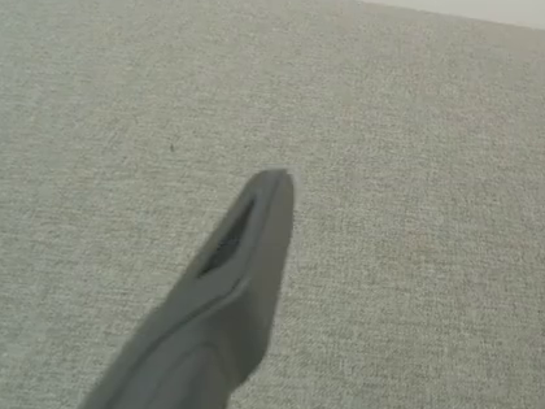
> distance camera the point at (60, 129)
Around 12.2 inches
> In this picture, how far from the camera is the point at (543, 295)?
Around 8.9 inches
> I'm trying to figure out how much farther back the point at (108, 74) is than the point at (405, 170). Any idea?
Around 2.6 inches
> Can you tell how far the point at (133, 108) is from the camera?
Around 12.7 inches
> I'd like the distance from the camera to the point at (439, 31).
Around 16.3 inches
